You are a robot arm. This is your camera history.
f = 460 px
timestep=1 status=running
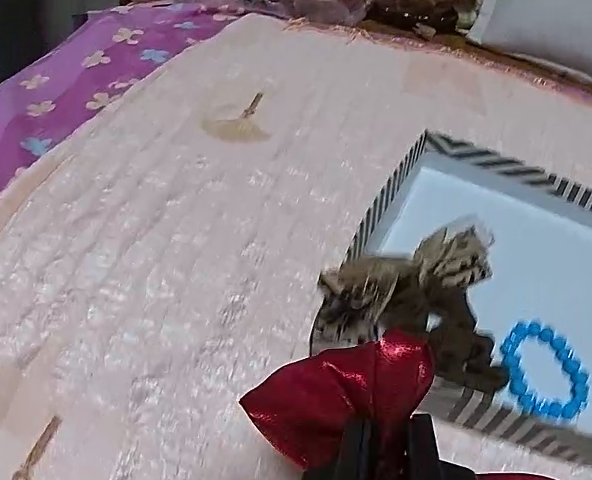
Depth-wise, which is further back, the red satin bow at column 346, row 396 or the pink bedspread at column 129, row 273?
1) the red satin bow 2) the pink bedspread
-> 2
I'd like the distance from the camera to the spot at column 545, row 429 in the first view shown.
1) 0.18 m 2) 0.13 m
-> 1
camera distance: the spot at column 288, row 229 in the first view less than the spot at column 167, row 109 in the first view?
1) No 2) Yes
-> 2
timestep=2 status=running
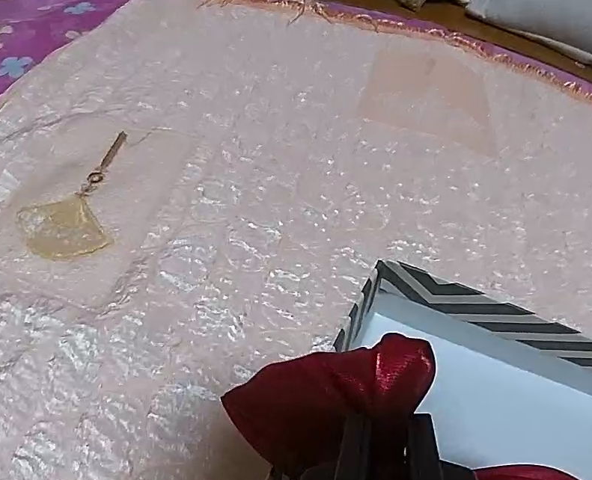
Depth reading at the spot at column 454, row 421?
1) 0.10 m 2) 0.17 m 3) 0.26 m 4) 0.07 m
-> 2
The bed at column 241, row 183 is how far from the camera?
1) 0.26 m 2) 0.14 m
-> 1
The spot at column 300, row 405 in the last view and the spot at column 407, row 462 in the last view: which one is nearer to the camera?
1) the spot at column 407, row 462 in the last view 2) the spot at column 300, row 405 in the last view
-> 1
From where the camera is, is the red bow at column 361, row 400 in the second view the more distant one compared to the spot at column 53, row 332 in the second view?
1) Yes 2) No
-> 2
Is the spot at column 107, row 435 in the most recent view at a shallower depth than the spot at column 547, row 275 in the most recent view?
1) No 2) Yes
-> 2
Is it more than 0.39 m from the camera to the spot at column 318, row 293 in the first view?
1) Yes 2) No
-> 2
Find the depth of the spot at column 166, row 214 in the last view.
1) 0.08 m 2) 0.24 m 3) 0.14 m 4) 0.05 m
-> 2
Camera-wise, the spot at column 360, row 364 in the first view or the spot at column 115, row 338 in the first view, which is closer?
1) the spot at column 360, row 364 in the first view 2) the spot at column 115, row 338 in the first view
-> 1
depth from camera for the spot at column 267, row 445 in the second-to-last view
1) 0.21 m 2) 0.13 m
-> 1
